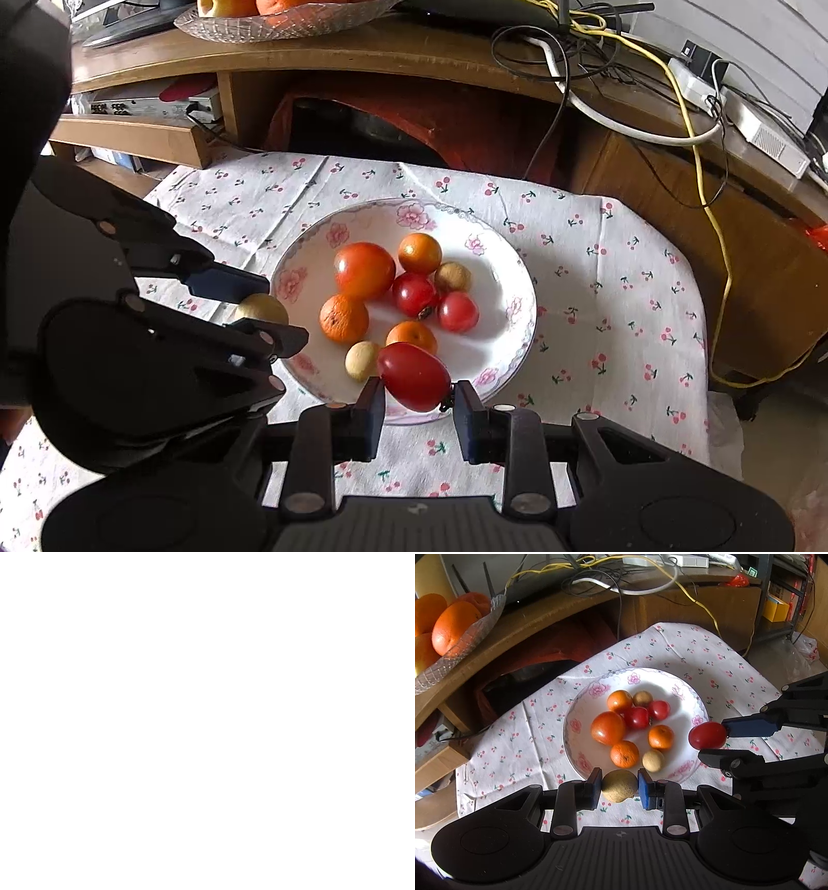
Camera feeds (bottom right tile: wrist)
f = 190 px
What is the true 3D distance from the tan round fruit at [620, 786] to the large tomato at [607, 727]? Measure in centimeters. Looks like 9.3 centimeters.
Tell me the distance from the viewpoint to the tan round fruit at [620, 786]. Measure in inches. I'd estimate 5.6 inches.
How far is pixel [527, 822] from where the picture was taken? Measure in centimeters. I'd estimate 6.1 centimeters.
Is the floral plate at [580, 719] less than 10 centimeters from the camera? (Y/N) N.
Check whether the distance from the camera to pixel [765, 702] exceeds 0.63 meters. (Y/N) N.
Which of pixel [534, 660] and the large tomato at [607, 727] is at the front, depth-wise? It looks like the large tomato at [607, 727] is nearer.
